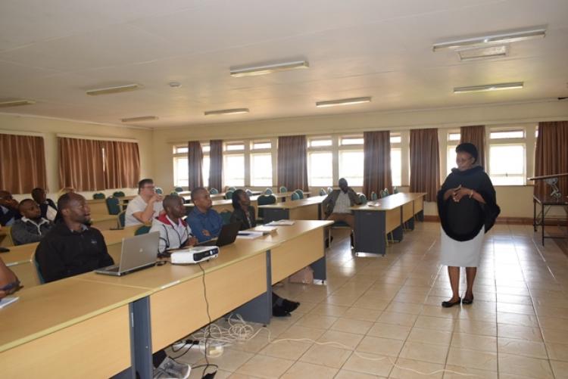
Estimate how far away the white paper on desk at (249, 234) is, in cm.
388.1
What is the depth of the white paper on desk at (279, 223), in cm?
472.7
